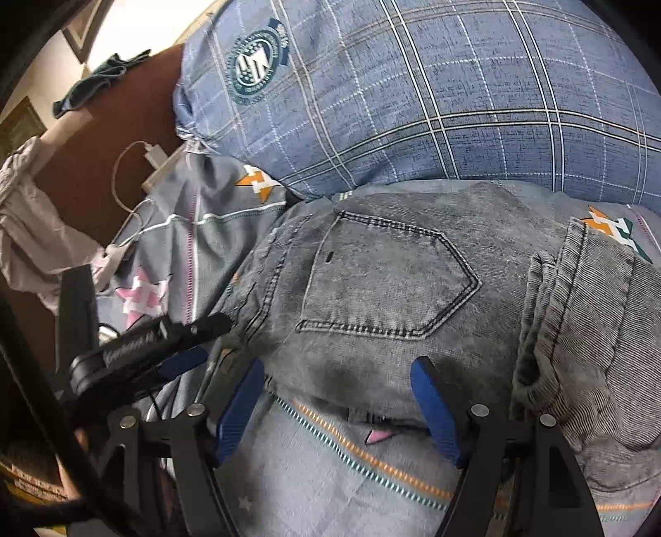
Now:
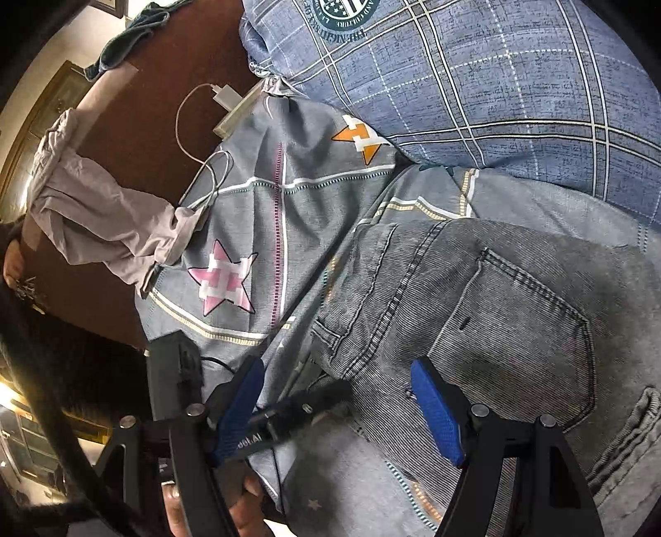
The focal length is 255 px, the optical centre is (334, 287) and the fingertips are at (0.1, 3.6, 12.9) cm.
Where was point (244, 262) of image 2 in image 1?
[162, 284]
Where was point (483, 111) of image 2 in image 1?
[346, 139]
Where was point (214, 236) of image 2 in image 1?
[138, 263]
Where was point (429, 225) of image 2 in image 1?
[303, 217]
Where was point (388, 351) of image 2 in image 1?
[277, 304]
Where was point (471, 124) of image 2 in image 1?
[339, 152]
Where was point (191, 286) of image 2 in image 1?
[117, 306]
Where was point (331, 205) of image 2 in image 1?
[234, 235]
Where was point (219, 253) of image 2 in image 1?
[141, 275]
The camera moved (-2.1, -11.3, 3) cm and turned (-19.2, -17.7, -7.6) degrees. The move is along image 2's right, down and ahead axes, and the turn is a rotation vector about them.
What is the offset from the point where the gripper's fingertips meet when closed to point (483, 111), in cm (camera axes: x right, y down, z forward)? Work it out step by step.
In image 1: (346, 139)
Lens distortion: too large to triangulate
Depth by eye ≈ 17.8 cm
Right of the camera ≈ 15.1 cm
Down from the camera ≈ -17.9 cm
From the fingertips = (right, down, depth) − fingertips = (15.1, -17.9, 17.8) − (0.1, 3.6, 12.9) = (15.0, -21.5, 4.9) cm
Between the fingers? no
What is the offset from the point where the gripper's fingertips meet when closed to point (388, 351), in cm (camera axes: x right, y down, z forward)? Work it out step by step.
In image 1: (277, 304)
Lens distortion: small
With the camera's turn undone = (277, 304) rotated by (19.2, 17.7, 7.6) degrees = (361, 214)
Parallax in y = 214 − 351 = -137 px
Pixels from centre = 214 − 287 = -73 px
Depth = (focal length × move down − pixels from centre × move ahead) ÷ parallax = (255 × (-11.3) − (-73) × 3) ÷ (-137) = (-2881.5 − (-219)) ÷ (-137) = -2662.5 ÷ (-137) = 19.4 cm
Right of the camera ≈ 4.2 cm
Down from the camera ≈ 5.1 cm
From the fingertips = (right, down, depth) − fingertips = (4.2, 5.1, 19.4) − (0.1, 3.6, 12.9) = (4.1, 1.5, 6.5) cm
Between the fingers? no
